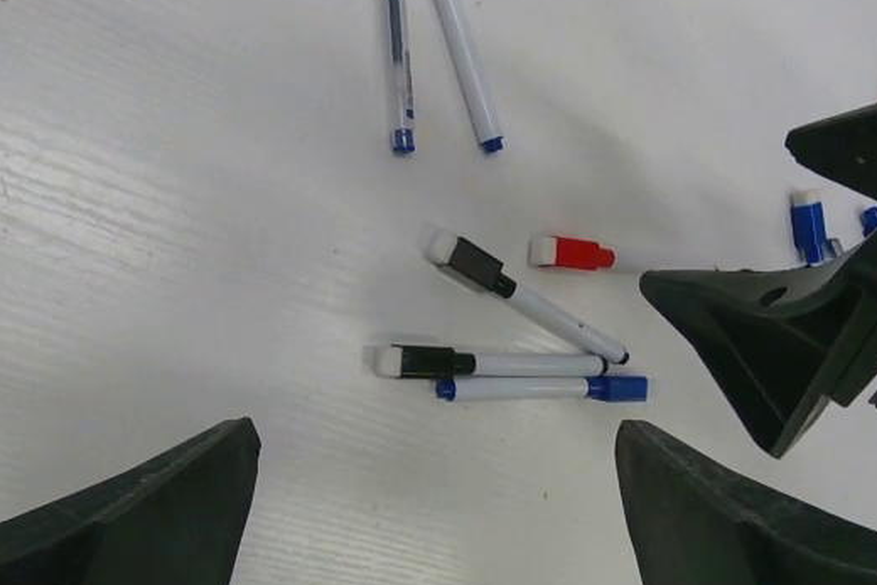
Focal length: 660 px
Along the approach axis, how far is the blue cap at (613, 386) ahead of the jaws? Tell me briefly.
Looks like 97 mm.
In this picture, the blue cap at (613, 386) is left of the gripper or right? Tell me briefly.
My answer: right.
